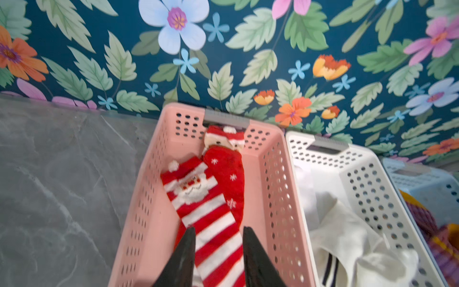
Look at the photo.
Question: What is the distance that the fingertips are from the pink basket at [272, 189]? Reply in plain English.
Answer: The gap from the gripper tips to the pink basket at [272, 189] is around 21.0 cm.

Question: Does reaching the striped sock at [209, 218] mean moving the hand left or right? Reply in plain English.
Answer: In the photo, the striped sock at [209, 218] is found to the left of the gripper.

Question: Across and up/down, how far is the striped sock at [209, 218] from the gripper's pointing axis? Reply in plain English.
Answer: The in-plane displacement from the gripper axis to the striped sock at [209, 218] amounts to 1.9 cm left and 10.7 cm down.

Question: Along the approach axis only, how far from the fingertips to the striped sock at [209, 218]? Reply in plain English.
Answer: The remaining forward travel before the fingers are even with the striped sock at [209, 218] is 10.0 cm.

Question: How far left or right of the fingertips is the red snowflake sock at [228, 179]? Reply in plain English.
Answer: The off-center distance of the red snowflake sock at [228, 179] from the gripper centerline is 1.1 cm right.

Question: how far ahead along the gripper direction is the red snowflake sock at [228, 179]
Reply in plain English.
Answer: The axial distance from the jaws to the red snowflake sock at [228, 179] is 16.6 cm.

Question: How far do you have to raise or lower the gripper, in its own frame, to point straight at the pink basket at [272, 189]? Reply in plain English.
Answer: The up/down move of the end effector in its own frame that lines it up with the pink basket at [272, 189] is 10.6 cm down.

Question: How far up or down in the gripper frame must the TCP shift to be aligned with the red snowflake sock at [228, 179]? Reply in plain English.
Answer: For the arm to point straight at the red snowflake sock at [228, 179], its up/down shift in the gripper frame is 9.2 cm down.

